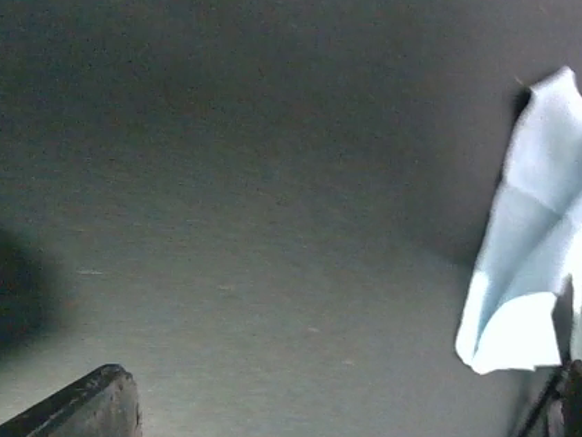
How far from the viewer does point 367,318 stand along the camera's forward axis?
169 millimetres

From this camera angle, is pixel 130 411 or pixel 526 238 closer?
pixel 130 411

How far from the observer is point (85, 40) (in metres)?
0.10

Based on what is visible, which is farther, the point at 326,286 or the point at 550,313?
the point at 550,313

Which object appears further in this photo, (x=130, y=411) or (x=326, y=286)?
(x=326, y=286)

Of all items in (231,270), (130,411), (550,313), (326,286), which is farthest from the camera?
(550,313)

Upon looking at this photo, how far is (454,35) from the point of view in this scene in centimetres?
17.3

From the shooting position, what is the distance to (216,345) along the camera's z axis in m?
0.14

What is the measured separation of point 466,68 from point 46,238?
0.458 feet

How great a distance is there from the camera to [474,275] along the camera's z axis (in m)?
0.20

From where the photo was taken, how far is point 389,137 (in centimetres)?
16.2

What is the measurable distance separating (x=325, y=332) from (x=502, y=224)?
0.10 m

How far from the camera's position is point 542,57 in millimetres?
211

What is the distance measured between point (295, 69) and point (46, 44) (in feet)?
0.19

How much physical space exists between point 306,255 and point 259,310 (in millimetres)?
20

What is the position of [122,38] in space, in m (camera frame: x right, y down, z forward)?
(-0.033, -0.035, 0.109)

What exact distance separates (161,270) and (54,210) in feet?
0.09

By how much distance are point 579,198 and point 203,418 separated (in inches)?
7.33

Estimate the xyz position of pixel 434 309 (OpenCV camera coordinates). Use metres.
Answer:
(0.051, 0.032, 0.191)

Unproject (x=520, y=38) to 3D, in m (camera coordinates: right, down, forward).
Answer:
(0.088, -0.069, 0.198)

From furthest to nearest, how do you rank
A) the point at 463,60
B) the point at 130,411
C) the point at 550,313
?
the point at 550,313 > the point at 463,60 > the point at 130,411

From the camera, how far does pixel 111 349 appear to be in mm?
119

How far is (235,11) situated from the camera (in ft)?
0.40
